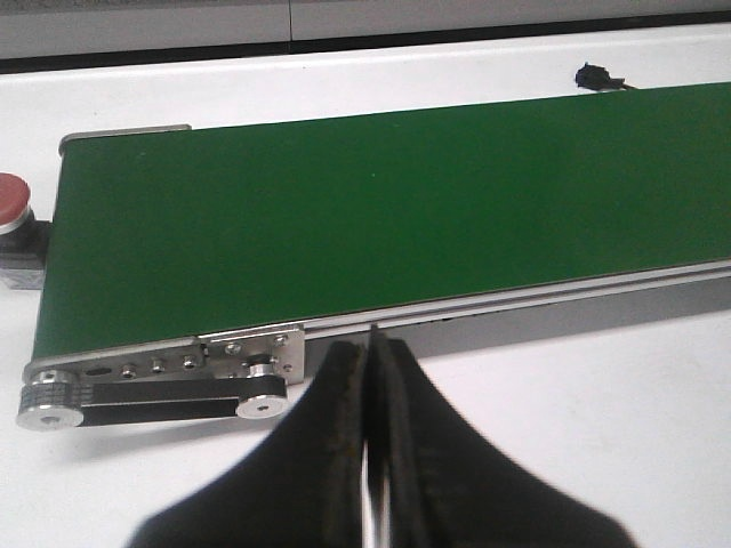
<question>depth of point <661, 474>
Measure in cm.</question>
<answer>32.0</answer>
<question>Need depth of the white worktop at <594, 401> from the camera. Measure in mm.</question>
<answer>344</answer>
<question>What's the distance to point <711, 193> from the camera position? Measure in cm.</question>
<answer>35.5</answer>
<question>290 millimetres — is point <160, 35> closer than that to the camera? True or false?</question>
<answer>false</answer>
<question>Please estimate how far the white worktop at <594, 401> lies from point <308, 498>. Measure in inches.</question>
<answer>12.7</answer>
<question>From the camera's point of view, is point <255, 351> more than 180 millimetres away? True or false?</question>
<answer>true</answer>
